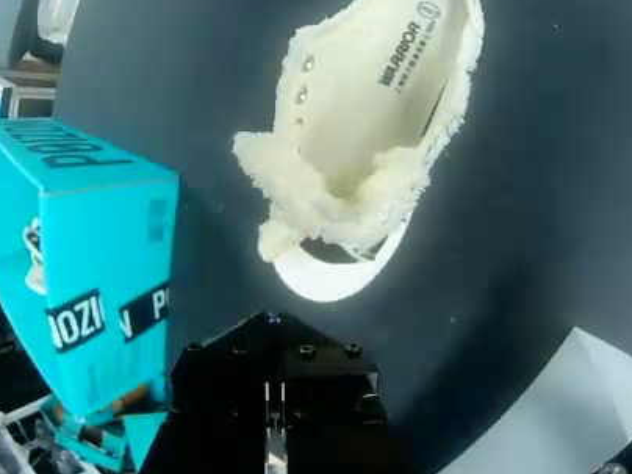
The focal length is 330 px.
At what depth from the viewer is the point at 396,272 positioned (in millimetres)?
256

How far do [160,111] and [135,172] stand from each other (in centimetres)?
8.3

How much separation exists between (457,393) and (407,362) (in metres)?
0.060

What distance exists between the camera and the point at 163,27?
0.961 feet

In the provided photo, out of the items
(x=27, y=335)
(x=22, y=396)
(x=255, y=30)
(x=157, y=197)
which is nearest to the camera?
(x=255, y=30)

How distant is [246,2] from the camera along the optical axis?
24.9cm

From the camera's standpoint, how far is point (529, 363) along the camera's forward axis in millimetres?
224

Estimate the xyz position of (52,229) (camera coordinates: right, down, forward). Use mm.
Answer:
(-204, 0, 199)

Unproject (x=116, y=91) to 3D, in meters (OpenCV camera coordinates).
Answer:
(-0.257, -0.186, 0.342)

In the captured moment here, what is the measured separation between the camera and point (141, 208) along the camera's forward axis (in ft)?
0.933

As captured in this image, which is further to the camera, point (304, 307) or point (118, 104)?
point (118, 104)

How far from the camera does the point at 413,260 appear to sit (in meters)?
0.248

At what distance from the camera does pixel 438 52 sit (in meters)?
0.178

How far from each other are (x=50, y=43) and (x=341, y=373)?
1284mm

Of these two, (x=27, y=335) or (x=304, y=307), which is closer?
(x=304, y=307)

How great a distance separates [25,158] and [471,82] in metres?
0.396

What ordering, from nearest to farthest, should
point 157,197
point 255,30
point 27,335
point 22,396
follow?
point 255,30 → point 157,197 → point 27,335 → point 22,396

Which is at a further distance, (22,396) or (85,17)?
(22,396)

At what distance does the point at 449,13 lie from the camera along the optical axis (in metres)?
0.165

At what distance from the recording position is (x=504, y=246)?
0.218 m

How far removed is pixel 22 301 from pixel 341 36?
1.897 feet

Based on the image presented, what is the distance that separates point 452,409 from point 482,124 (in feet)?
0.796

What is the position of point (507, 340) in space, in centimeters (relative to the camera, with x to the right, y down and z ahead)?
(15.8, 8.8, 22.9)
